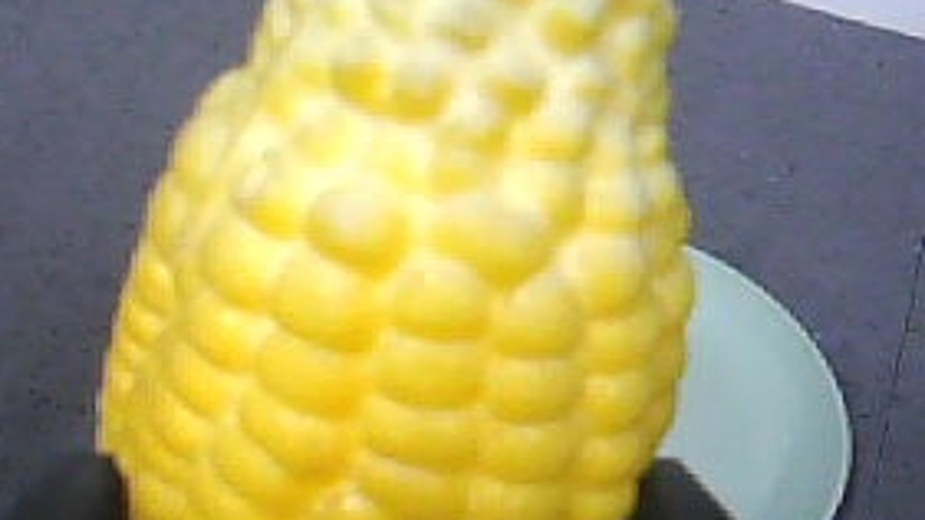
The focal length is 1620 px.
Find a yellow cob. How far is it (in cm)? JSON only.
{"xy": [396, 353], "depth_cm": 9.9}
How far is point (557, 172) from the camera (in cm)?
10.0
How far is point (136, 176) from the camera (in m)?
0.754
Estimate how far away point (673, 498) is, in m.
0.108
